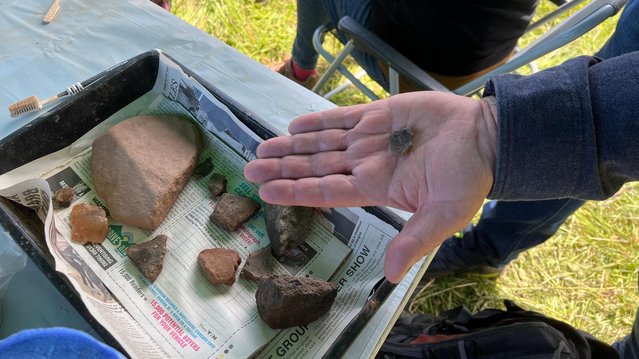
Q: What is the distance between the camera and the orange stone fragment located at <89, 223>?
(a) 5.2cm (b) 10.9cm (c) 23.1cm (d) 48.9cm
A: (d) 48.9cm
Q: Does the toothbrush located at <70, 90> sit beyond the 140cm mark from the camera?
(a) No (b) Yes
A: (a) No
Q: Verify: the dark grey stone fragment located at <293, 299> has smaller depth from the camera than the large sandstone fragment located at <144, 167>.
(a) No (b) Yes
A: (b) Yes
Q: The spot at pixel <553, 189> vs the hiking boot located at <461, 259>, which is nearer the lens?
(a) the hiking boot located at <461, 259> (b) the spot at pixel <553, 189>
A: (b) the spot at pixel <553, 189>
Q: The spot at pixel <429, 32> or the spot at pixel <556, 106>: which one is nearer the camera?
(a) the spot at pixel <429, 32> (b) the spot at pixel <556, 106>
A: (b) the spot at pixel <556, 106>
